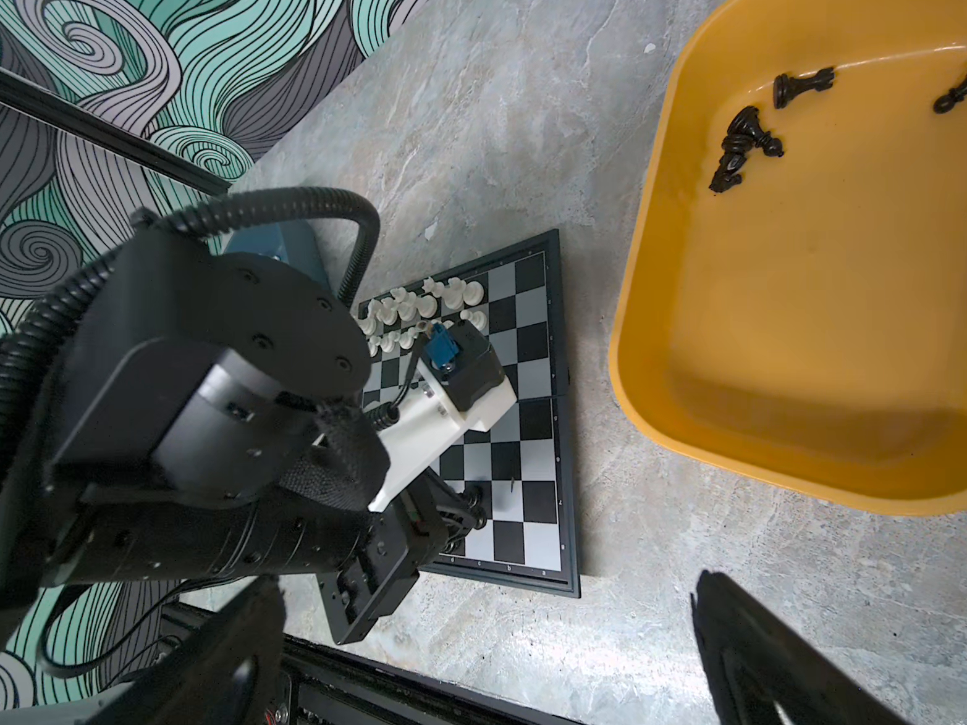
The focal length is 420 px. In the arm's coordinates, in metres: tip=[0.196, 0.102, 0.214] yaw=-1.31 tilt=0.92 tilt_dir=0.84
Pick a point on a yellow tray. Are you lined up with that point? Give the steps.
Yellow tray: at (840, 346)
Going straight down, the gripper lands at: (681, 520)
Gap right in the image ≈ 0.093 m
Gap up in the image ≈ 0.087 m
Image right, in the arm's axes = (cos(yaw), sin(yaw)) = (cos(-1.31), sin(-1.31)) = (0.258, -0.966)
Image up, in the arm's axes = (-sin(yaw), cos(yaw)) = (0.966, 0.258)
Move = gap right · image right + gap up · image up = 0.093 · (0.258, -0.966) + 0.087 · (0.966, 0.258) = (0.108, -0.067) m
Target = tip + move = (0.196, 0.102) + (0.108, -0.067) = (0.304, 0.035) m
Distance to move = √(0.108² + (-0.067)²) = 0.127 m
Lined up (within 0.02 m)? 0.127 ≥ 0.02, so no
